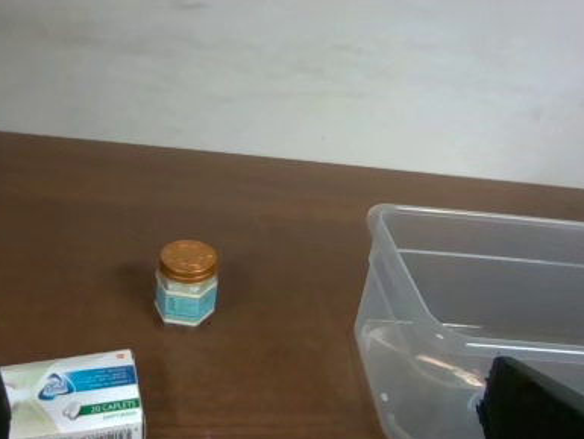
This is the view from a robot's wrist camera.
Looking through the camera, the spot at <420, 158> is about 67.0 centimetres away.
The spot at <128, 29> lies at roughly 54.2 centimetres from the camera.
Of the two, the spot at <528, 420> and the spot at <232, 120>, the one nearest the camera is the spot at <528, 420>.
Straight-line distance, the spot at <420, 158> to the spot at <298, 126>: 17.3 centimetres.
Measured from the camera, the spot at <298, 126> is 62.7 centimetres away.
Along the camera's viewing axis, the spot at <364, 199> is 57.9 centimetres out.
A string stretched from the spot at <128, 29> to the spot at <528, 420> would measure 56.7 centimetres.
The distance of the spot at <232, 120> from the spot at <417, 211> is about 33.8 centimetres.
